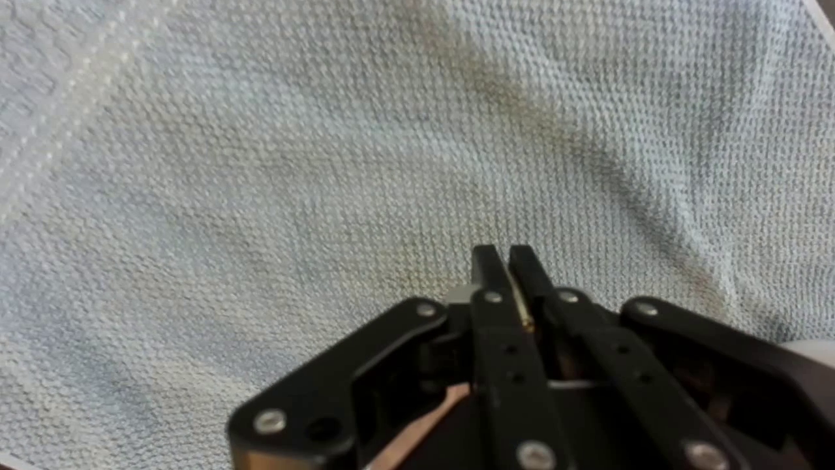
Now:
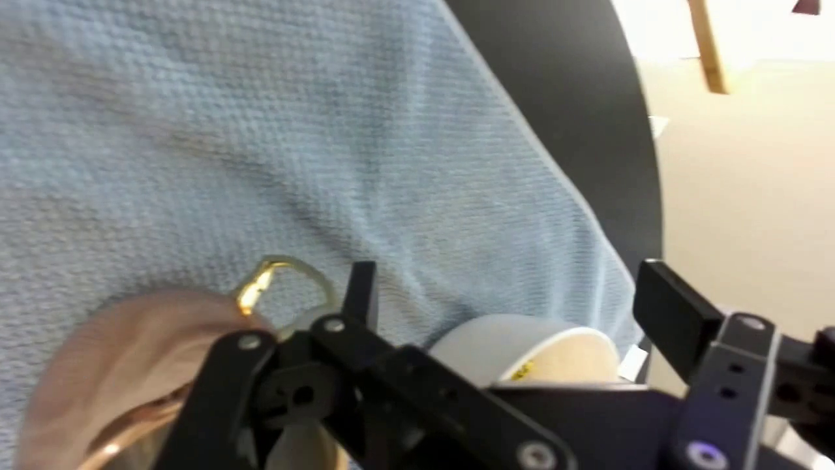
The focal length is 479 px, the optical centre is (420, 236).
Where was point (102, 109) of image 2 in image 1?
[493, 101]
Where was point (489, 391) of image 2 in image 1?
on the gripper
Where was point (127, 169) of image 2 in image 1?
[501, 152]
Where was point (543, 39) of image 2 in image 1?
out of view
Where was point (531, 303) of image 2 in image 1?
out of view
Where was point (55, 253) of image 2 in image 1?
[442, 217]
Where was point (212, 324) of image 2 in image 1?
hidden
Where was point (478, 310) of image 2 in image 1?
[796, 332]
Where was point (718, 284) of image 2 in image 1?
out of view
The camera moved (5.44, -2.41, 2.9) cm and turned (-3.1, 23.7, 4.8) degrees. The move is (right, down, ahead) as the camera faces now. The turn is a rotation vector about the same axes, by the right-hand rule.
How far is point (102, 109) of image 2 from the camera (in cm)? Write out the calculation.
Same point in image 1: (493, 101)
Lens distortion: small
Corrected for the turn = (493, 101) rotated by (3.1, -23.7, -4.8) degrees = (277, 71)
Shift in x = 277 − 102 = 175 px
Pixels from centre = 277 − 420 = -143 px
Depth = (focal length × move right − pixels from centre × move ahead) ÷ shift = (479 × 5.44 − (-143) × 2.9) ÷ 175 = (2605.76 − (-414.7)) ÷ 175 = 3020.46 ÷ 175 = 17.3 cm
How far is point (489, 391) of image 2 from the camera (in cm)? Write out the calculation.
Same point in image 1: it moves with the camera, so can't triangulate
Depth by eye ≈ 9.9 cm
